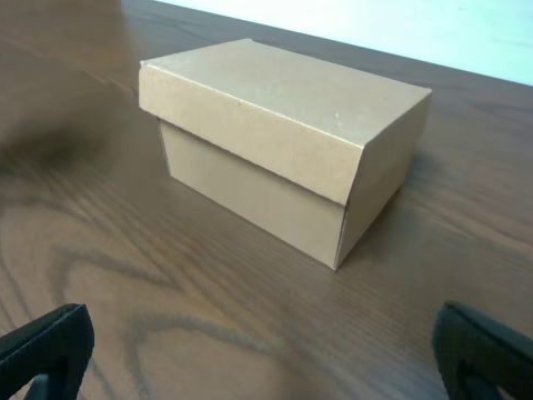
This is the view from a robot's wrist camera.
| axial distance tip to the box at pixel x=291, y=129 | 149 mm. |
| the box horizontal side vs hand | Right. |
